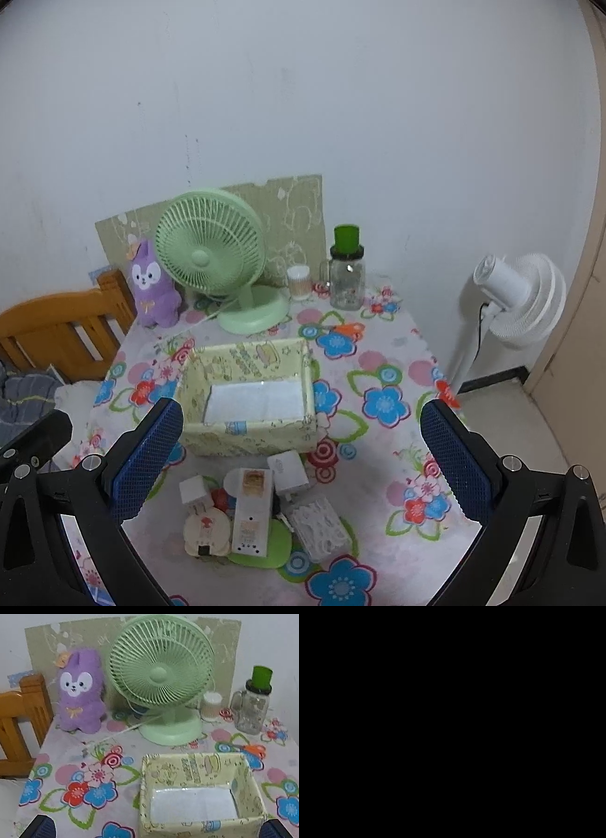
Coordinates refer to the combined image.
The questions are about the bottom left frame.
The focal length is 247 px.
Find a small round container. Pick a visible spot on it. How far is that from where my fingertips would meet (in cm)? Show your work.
Where the fingertips would meet: at (155, 811), depth ≈ 13.1 cm
Small round container: at (212, 706), depth ≈ 66.0 cm
Ahead = object depth - fingertip depth = 66.0 - 13.1 = 52.9 cm
Right of the fingertips ≈ 15.5 cm
Down from the fingertips ≈ -14.8 cm
Straight-line distance = √(ahead² + right² + down²) = √(52.9² + 15.5² + (-14.8)²) = 57.1 cm
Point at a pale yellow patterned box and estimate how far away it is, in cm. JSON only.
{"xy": [201, 807], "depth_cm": 46.1}
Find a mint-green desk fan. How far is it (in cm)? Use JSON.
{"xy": [161, 675], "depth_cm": 44.7}
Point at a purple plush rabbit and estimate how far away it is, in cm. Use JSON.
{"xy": [79, 695], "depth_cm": 59.3}
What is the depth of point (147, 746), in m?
0.61
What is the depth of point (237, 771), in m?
0.46
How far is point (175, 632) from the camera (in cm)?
39.8
